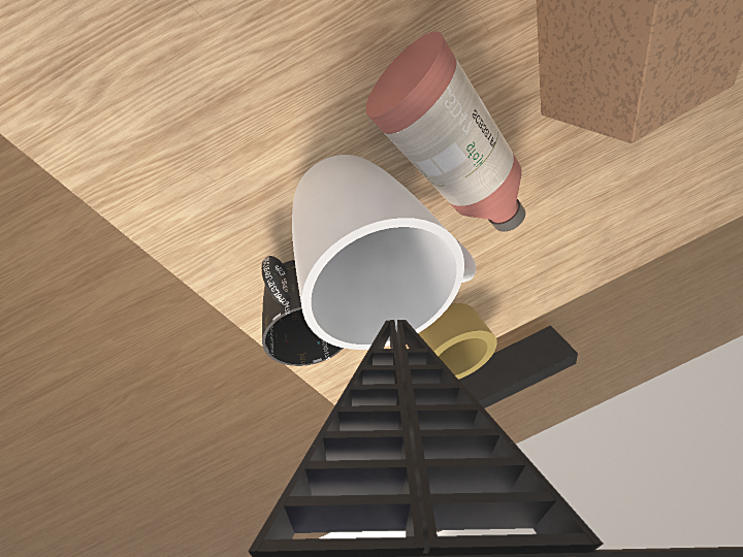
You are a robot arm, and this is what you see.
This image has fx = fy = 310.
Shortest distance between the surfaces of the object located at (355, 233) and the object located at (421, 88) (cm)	1.6
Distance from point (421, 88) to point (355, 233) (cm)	9.3
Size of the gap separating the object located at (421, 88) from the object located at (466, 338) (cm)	12.5
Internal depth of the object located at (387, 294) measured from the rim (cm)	11.3
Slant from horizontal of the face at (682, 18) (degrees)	0
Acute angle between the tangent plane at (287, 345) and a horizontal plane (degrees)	89
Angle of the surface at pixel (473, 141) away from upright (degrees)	80
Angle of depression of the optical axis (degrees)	47
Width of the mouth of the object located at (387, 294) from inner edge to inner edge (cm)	8.8
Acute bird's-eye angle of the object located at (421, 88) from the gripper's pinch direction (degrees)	45
